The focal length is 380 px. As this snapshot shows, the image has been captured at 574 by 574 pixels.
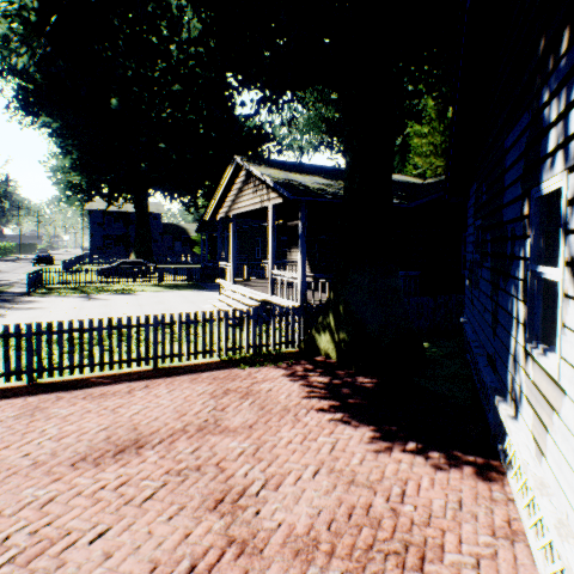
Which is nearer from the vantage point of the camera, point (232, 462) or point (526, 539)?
point (526, 539)

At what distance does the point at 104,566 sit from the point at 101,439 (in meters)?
2.61

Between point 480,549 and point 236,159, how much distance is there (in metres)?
15.0

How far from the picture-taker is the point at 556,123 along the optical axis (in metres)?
2.96

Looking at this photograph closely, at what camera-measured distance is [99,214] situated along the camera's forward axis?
58.0 m

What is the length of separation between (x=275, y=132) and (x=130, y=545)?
41575mm

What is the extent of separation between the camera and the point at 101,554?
154 inches

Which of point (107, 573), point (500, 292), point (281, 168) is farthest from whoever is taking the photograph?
point (281, 168)

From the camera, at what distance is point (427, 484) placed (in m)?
4.89

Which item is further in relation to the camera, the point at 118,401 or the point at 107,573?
the point at 118,401

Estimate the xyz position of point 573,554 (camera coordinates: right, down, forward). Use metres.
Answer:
(1.79, 1.65, 2.42)

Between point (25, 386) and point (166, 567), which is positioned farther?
point (25, 386)

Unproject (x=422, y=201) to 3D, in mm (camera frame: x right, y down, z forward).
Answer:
(4780, -3052, 13044)

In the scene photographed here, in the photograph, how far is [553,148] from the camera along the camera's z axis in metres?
3.05

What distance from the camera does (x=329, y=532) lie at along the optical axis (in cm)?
413

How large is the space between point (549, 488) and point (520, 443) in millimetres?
725

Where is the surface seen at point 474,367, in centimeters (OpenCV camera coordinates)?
(436, 183, 882)

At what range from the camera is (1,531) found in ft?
13.9

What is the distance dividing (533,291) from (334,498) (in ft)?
10.6

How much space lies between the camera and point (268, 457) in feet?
18.2

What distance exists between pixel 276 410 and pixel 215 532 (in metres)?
2.98

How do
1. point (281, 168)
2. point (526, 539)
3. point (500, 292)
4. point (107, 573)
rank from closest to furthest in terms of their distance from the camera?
point (107, 573) < point (526, 539) < point (500, 292) < point (281, 168)

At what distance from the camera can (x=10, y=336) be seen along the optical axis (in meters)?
8.25
